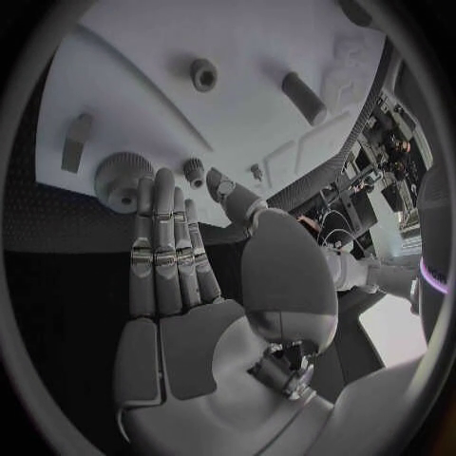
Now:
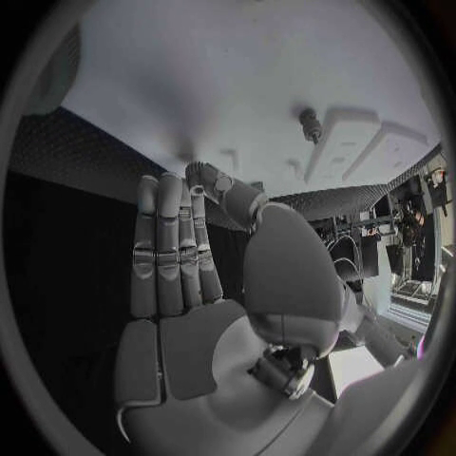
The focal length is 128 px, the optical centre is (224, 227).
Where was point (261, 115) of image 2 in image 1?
[232, 178]
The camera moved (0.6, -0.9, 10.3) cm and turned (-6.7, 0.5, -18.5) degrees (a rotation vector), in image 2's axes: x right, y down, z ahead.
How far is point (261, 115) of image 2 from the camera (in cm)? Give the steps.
In image 1: (232, 178)
Lens distortion: too large to triangulate
Depth ≈ 7.6 cm
